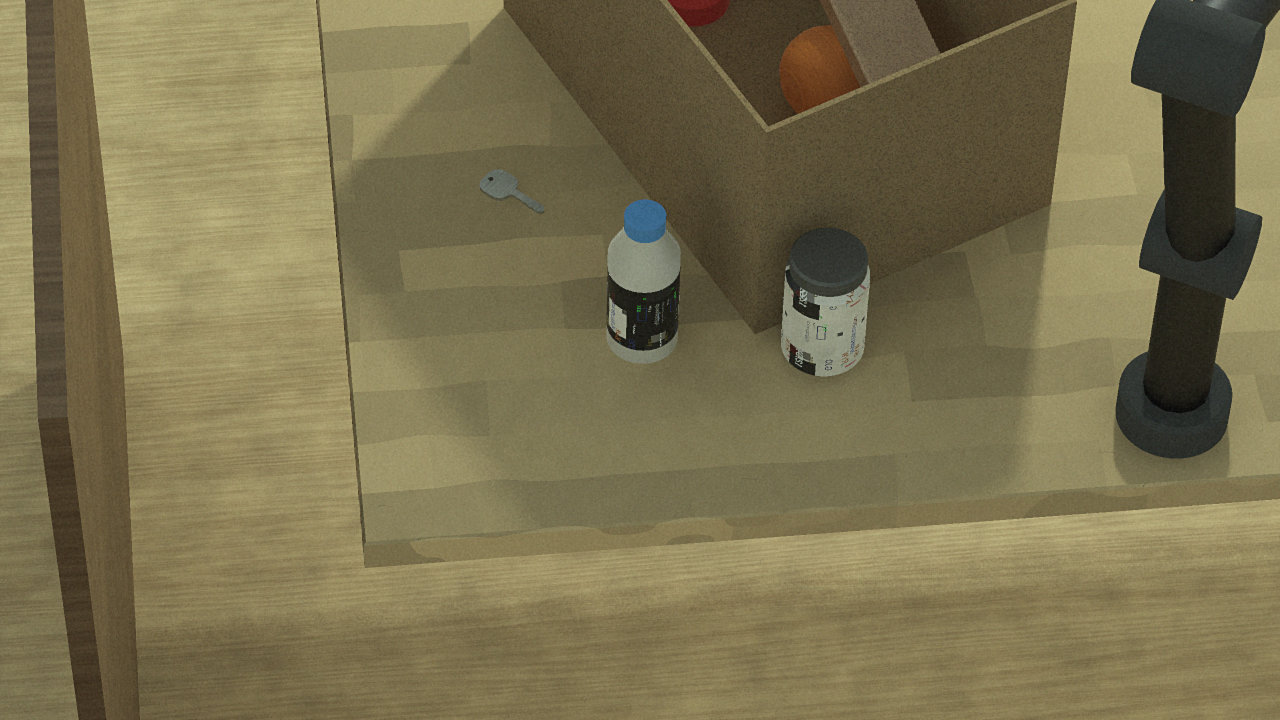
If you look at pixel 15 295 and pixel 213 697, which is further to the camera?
pixel 15 295

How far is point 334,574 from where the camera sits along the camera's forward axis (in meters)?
4.184

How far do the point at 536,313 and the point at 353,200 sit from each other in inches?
6.95

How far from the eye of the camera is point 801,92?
346.0 cm

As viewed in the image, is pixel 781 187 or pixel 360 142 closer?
pixel 781 187

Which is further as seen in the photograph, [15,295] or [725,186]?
[15,295]

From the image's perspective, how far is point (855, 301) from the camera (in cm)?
329.0

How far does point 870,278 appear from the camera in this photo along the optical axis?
134.00 inches

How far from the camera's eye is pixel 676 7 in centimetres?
355.6

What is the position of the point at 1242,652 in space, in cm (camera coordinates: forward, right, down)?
(414.5, 54.3, 26.4)

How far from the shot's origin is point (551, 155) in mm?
3485

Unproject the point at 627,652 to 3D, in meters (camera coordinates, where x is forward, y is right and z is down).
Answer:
(4.134, -0.011, 0.263)

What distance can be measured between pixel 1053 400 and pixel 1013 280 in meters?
0.117

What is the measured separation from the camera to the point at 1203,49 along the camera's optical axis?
2.878m

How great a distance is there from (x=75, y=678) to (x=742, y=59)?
0.709m

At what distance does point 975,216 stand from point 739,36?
0.267 m

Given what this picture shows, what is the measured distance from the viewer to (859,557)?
165.61 inches
